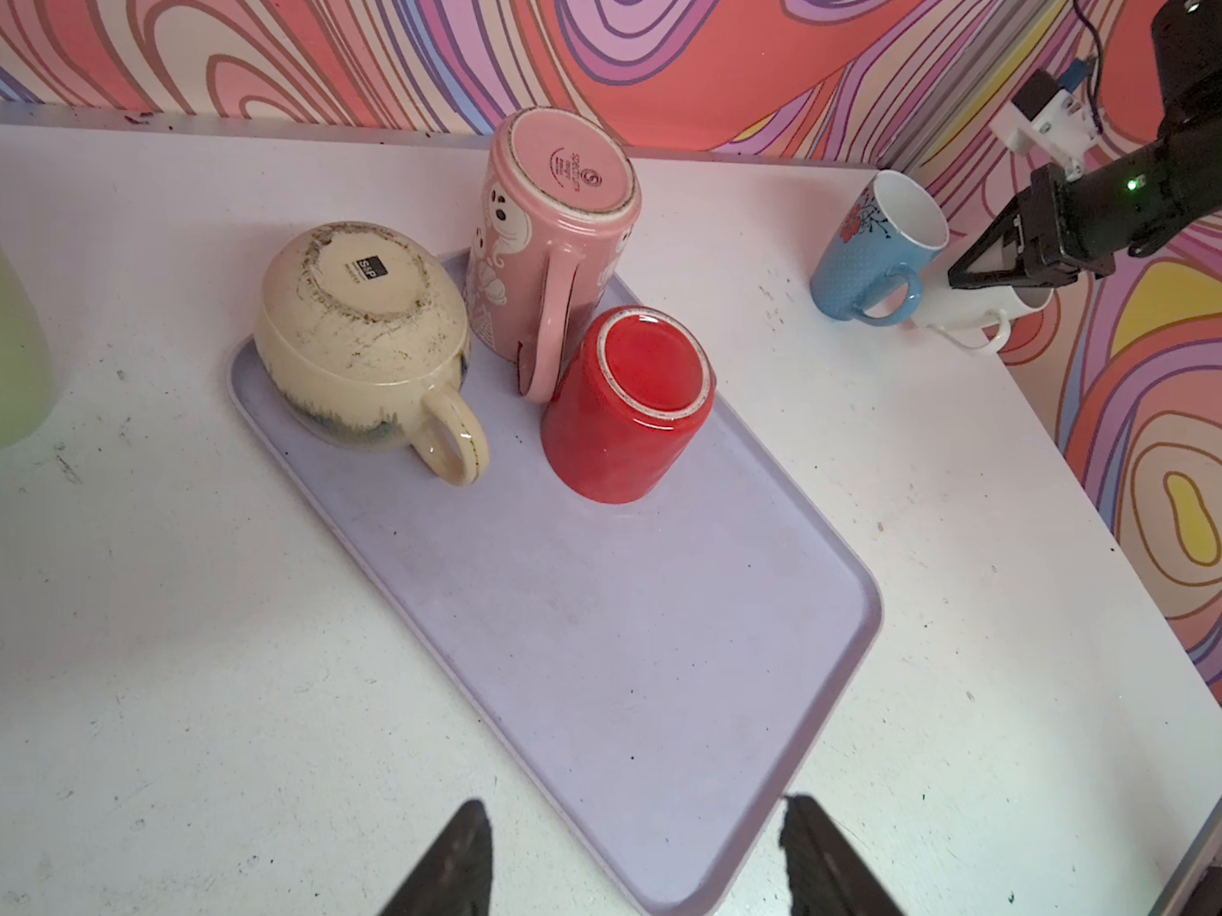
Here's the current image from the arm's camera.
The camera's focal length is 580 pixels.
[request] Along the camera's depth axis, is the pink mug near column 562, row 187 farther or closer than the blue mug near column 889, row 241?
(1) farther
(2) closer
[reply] (2)
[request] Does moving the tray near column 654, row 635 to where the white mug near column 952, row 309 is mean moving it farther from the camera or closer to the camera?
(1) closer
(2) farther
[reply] (2)
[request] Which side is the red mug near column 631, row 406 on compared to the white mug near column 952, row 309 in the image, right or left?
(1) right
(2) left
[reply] (2)
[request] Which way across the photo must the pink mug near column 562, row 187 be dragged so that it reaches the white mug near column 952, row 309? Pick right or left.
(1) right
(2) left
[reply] (1)
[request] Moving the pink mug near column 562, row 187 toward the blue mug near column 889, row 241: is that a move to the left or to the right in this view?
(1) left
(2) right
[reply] (2)
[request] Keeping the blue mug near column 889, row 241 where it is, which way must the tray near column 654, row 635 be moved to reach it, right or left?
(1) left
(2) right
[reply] (2)
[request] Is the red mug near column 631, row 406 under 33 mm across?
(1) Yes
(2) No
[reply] (2)
